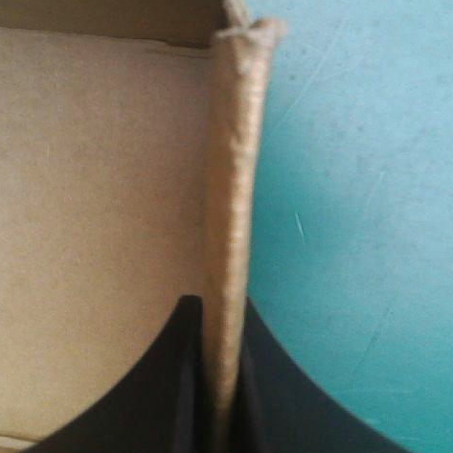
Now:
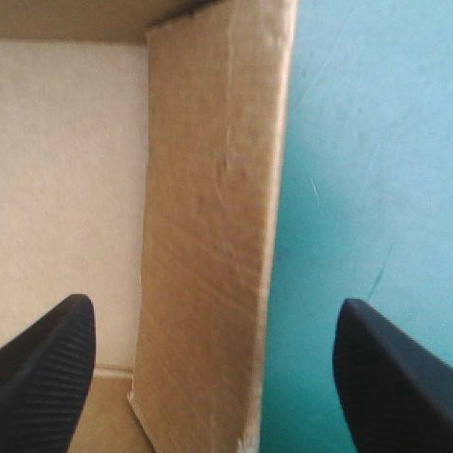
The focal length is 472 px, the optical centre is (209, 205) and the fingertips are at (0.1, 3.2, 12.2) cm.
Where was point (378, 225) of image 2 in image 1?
[375, 277]
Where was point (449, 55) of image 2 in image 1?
out of view
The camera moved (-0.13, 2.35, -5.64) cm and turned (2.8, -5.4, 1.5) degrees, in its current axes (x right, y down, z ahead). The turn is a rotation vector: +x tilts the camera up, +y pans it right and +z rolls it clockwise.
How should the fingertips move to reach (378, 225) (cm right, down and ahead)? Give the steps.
Match in image 1: (375, 277)
Lens distortion: small
With the camera's turn undone = (375, 277) rotated by (-2.8, 5.4, -1.5) degrees = (431, 299)
Parallax in y = 299 − 225 = 74 px
Pixels from centre = 299 − 205 = 94 px
Depth = (focal length × move down − pixels from centre × move ahead) ÷ parallax = (472 × 2.35 − 94 × (-5.64)) ÷ 74 = (1109.2 − (-530.16)) ÷ 74 = 1639.36 ÷ 74 = 22.2 cm
Right of the camera = (x − centre x) × depth ÷ focal length = (378 − 209) × 22.2 ÷ 472 = 7.9 cm
Down from the camera = (y − centre y) × depth ÷ focal length = (225 − 205) × 22.2 ÷ 472 = 0.9 cm
Offset = (right, down, depth) − fingertips = (7.9, 0.9, 22.2) − (0.1, 3.2, 12.2) = (7.8, -2.3, 10.0) cm
Between the fingers? no
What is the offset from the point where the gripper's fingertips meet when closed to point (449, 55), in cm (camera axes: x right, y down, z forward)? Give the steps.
Match in image 1: out of view, so can't triangulate
Depth by eye ≈ 21.3 cm
Right of the camera = (x − centre x) × depth ÷ focal length = (449 − 209) × 21.3 ÷ 472 = 10.8 cm
Down from the camera = (y − centre y) × depth ÷ focal length = (55 − 205) × 21.3 ÷ 472 = -6.8 cm
Offset = (right, down, depth) − fingertips = (10.8, -6.8, 21.3) − (0.1, 3.2, 12.2) = (10.7, -10.0, 9.1) cm
Between the fingers? no
